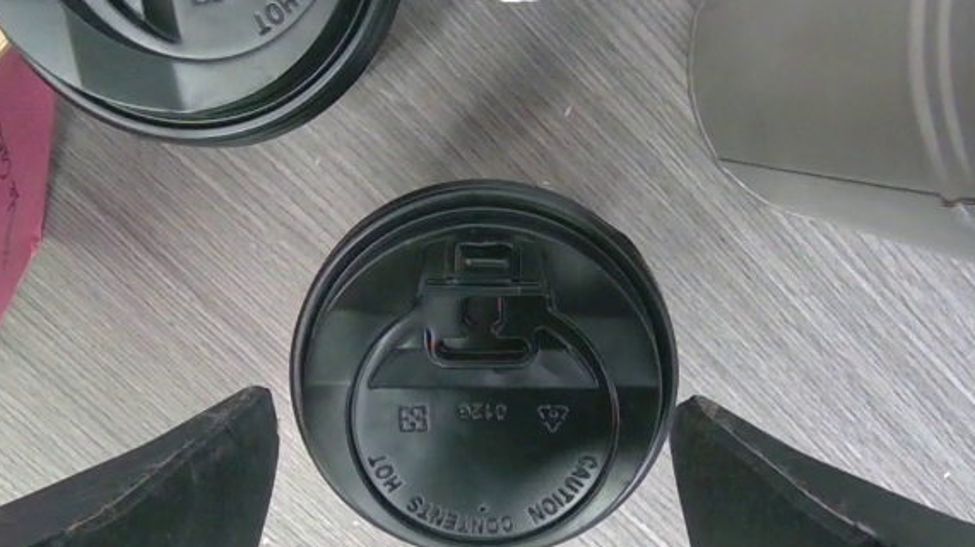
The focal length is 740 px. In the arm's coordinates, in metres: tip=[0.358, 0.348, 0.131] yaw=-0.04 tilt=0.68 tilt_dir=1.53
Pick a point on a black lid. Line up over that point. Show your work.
Black lid: at (483, 361)
Going straight down, the gripper lands at: (473, 393)
Gap right in the image ≈ 0.003 m
Gap up in the image ≈ 0.007 m
Image right, in the arm's axes = (cos(yaw), sin(yaw)) = (cos(-0.04), sin(-0.04)) = (0.999, -0.040)
Image up, in the arm's axes = (-sin(yaw), cos(yaw)) = (0.040, 0.999)
Move = gap right · image right + gap up · image up = 0.003 · (0.999, -0.040) + 0.007 · (0.040, 0.999) = (0.003, 0.007) m
New position = tip + move = (0.358, 0.348) + (0.003, 0.007) = (0.361, 0.355) m
Distance to move = √(0.003² + 0.007²) = 0.008 m
Lined up to begin with (within 0.02 m)? 0.008 < 0.02, so yes
